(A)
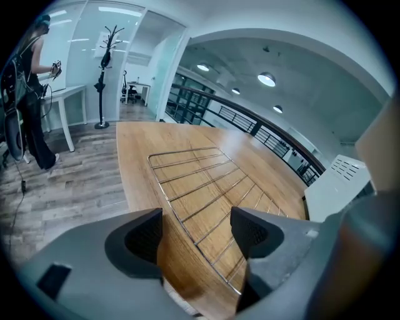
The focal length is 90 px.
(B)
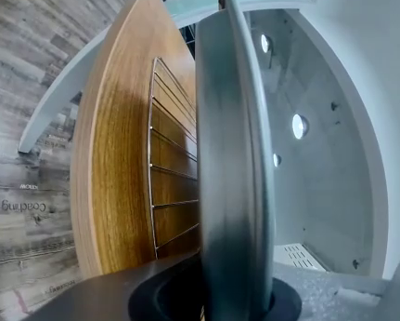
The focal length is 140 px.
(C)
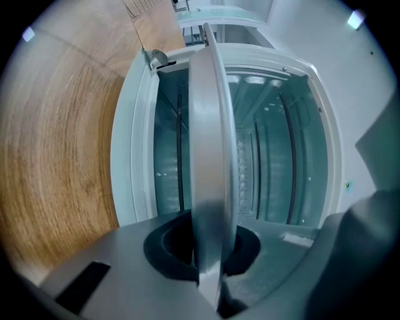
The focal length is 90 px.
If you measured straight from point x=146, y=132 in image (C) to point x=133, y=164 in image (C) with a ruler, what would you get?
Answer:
3.5 cm.
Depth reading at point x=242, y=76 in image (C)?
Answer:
10.0 cm.
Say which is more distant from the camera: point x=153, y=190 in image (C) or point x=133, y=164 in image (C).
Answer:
Point x=153, y=190 in image (C).
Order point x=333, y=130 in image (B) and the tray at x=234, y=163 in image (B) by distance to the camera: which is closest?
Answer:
The tray at x=234, y=163 in image (B).
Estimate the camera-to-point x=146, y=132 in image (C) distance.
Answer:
8.3 cm.
